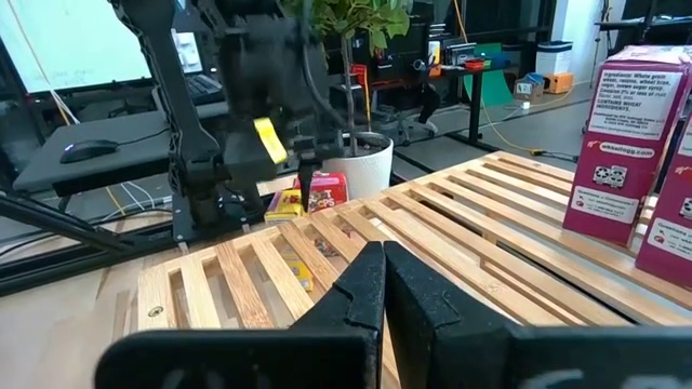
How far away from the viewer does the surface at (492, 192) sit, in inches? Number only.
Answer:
13.3
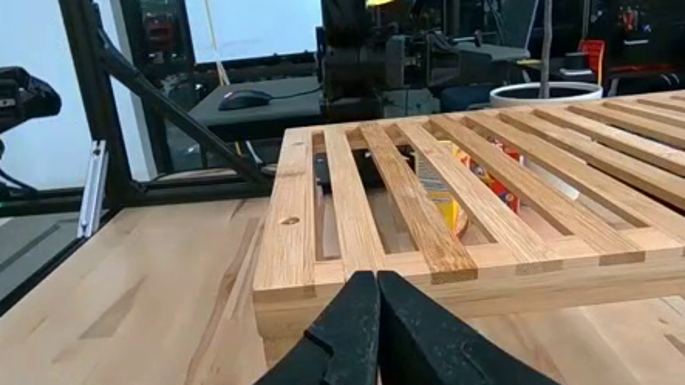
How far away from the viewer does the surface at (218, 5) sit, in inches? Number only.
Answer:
136.4
